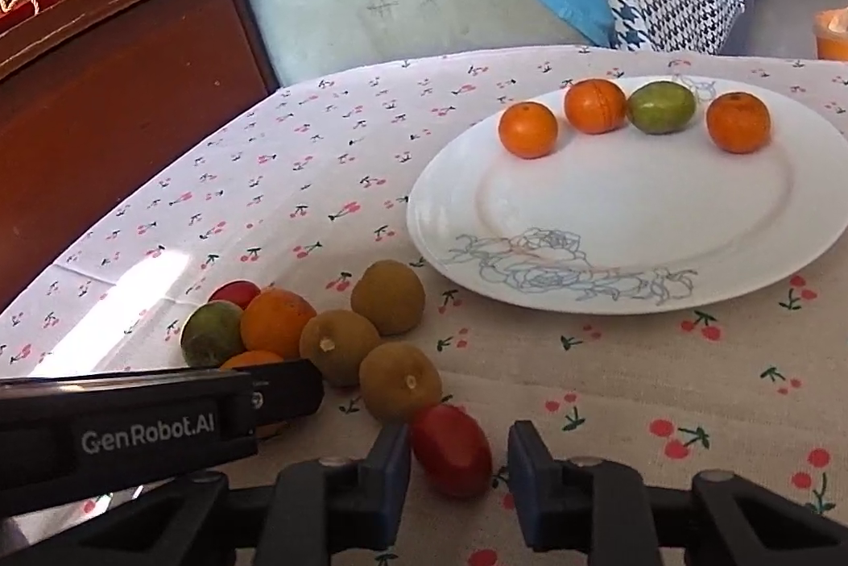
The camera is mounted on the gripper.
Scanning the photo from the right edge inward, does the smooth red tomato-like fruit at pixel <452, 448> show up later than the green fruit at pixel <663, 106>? yes
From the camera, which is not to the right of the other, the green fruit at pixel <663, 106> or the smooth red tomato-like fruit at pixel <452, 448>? the smooth red tomato-like fruit
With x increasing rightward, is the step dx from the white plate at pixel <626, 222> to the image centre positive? no
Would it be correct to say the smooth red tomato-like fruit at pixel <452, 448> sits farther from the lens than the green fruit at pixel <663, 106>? no
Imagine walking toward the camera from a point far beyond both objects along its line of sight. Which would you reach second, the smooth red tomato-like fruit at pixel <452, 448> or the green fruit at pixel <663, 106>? the smooth red tomato-like fruit
